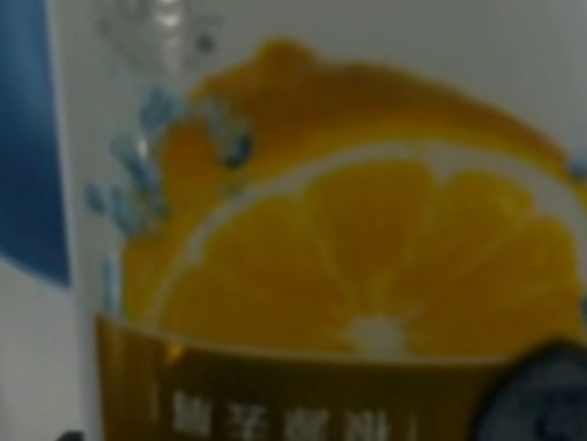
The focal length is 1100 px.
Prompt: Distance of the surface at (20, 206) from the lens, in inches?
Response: It's about 12.5 in away.

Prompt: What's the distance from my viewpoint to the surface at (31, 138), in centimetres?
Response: 31.2 cm from the camera.

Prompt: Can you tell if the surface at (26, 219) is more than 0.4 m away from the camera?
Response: no

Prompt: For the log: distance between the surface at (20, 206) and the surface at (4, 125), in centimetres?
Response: approx 2.3 cm

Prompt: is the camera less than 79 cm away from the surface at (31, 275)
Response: yes

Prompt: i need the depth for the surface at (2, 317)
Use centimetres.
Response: 32.9 cm from the camera.

